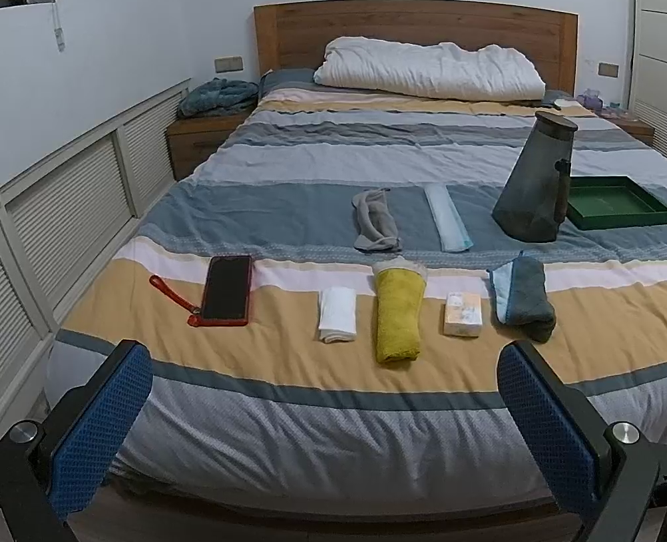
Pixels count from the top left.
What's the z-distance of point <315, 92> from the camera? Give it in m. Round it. I'd say 1.39 m.
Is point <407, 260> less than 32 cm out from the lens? No
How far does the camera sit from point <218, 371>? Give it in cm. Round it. Close to 37 cm.
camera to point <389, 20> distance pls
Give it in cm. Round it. Depth: 160 cm.
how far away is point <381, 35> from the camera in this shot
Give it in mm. Close to 1639 mm.
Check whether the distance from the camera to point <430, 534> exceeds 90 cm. No
